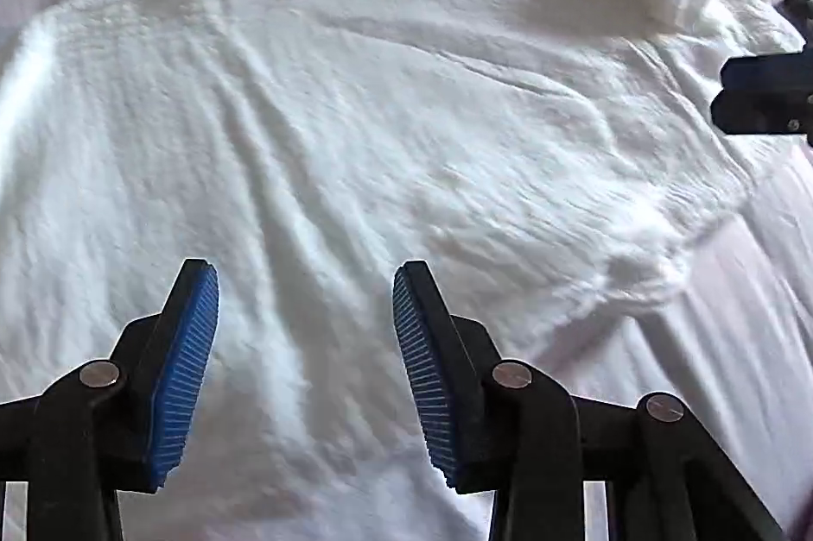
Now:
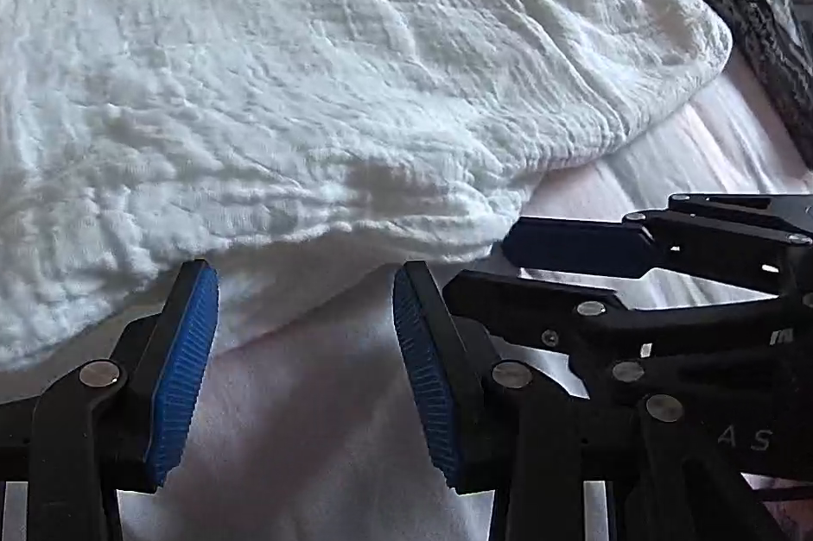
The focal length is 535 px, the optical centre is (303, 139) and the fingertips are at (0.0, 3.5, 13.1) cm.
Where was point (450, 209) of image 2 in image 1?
[657, 276]
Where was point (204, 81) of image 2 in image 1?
[492, 198]
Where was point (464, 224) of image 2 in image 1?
[664, 285]
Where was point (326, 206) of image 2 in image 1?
[597, 291]
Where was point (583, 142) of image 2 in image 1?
[729, 207]
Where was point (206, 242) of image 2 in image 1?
[544, 333]
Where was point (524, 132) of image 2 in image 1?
[693, 209]
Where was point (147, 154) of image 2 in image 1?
[489, 272]
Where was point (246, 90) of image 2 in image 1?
[522, 203]
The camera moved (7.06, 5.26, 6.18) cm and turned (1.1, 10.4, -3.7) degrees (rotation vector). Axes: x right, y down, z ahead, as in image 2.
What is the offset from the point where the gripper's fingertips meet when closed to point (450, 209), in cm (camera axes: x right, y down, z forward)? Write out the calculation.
Match in image 1: (657, 276)
Lens distortion: too large to triangulate
Depth ≈ 15.1 cm
Right of the camera ≈ 4.3 cm
Down from the camera ≈ 2.0 cm
From the fingertips = (right, down, depth) - fingertips = (4.3, 2.0, 15.1) - (0.0, 3.5, 13.1) = (4.3, -1.5, 2.0) cm
Between the fingers? no
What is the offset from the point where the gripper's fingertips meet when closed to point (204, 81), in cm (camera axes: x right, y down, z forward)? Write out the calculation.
Match in image 1: (492, 198)
Lens distortion: small
With the camera's turn undone = (492, 198) rotated by (-1.1, -10.4, 3.7) degrees = (384, 214)
Parallax in x = 384 - 204 = 180 px
Pixels from centre = 384 - 303 = 81 px
Depth = (focal length · move right - pixels from centre · move ahead) / parallax = (535 · 7.06 - 81 · 6.18) / 180 = (3777.1 - 500.58) / 180 = 3276.52 / 180 = 18.2 cm
Right of the camera = (x - centre x) · depth / focal length = (204 - 303) · 18.2 / 535 = -3.4 cm
Down from the camera = (y - centre y) · depth / focal length = (81 - 139) · 18.2 / 535 = -2.0 cm
From the fingertips = (right, down, depth) - fingertips = (-3.4, -2.0, 18.2) - (0.0, 3.5, 13.1) = (-3.4, -5.5, 5.1) cm
Between the fingers? no
